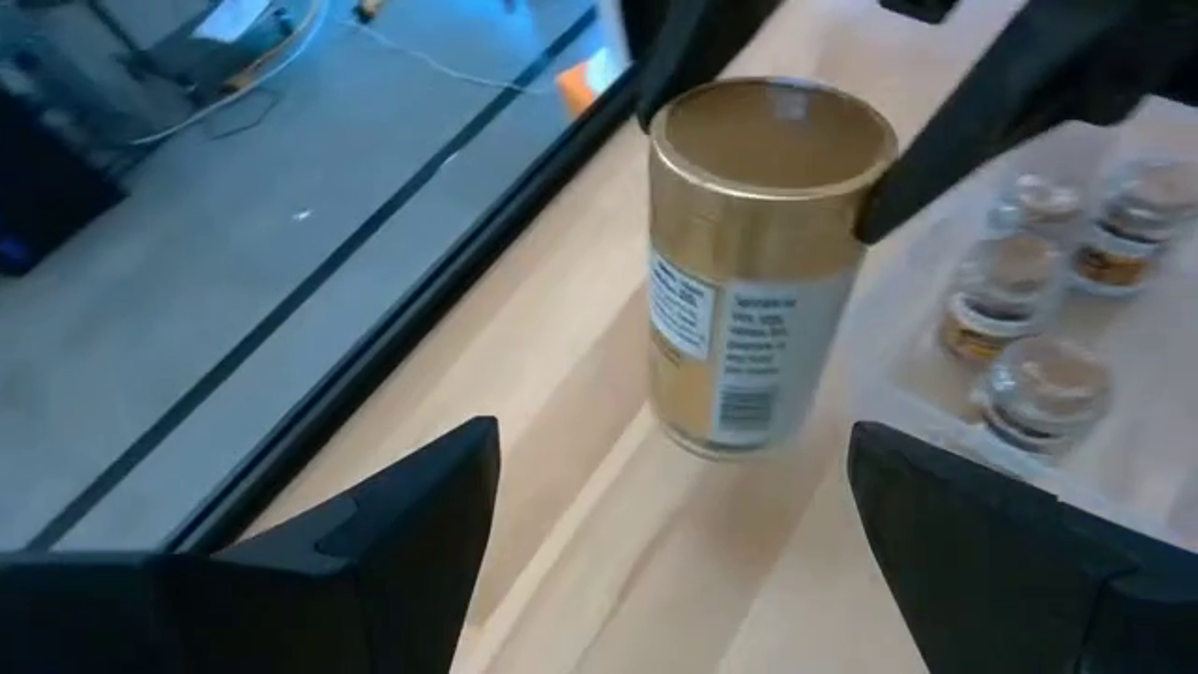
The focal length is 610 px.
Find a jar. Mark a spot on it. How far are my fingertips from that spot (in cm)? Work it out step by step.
Where the fingertips would meet: at (660, 449), depth ~ 11.0 cm
Jar: at (759, 263), depth ~ 14.1 cm
Forward = object depth - fingertip depth = 14.1 - 11.0 = 3.1 cm
Right of the fingertips ~ 2.6 cm
Down from the fingertips ~ -3.8 cm
Straight-line distance = sqrt(forward**2 + right**2 + down**2) = sqrt(3.1**2 + 2.6**2 + (-3.8)**2) = 5.6 cm
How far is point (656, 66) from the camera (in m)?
0.16
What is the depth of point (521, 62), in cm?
212.2
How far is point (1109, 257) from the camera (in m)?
0.28
